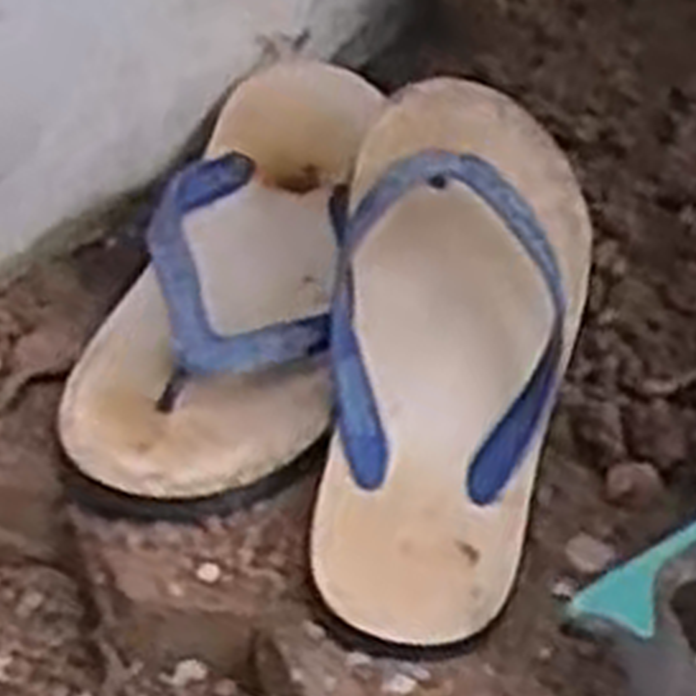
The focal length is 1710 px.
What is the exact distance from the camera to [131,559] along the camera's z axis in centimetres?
67.7

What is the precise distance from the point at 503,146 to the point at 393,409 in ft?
0.476

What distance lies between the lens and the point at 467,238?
738 mm

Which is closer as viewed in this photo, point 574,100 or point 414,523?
point 414,523

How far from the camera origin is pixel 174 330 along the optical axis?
2.304 ft

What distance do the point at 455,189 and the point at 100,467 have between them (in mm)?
195

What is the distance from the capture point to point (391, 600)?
0.650m

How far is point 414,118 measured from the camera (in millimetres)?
777

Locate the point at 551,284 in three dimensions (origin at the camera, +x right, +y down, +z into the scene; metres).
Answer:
(0.085, -0.027, 0.714)

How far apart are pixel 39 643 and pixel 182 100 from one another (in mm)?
269

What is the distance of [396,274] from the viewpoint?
72.5 centimetres

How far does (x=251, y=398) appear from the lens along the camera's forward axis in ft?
2.368

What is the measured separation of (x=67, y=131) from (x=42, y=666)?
23.5 cm

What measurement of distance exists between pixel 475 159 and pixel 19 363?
0.213 metres

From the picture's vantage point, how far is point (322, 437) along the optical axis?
701mm

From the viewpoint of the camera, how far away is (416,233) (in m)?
0.735

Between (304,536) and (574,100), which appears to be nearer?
(304,536)

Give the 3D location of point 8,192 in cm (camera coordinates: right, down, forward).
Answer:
(-14.7, -6.7, 75.8)

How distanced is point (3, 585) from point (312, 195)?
23.5 cm

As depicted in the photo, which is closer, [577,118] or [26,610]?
[26,610]

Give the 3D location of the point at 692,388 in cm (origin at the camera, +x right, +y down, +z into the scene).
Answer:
(14.8, 1.7, 72.9)
